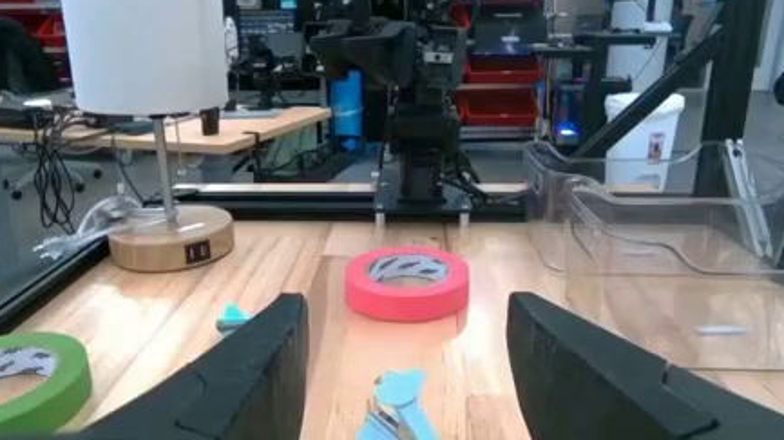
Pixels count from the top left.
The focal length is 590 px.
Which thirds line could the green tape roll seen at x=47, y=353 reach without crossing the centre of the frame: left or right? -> Left
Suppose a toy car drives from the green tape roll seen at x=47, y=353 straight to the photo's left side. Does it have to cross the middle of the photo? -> No
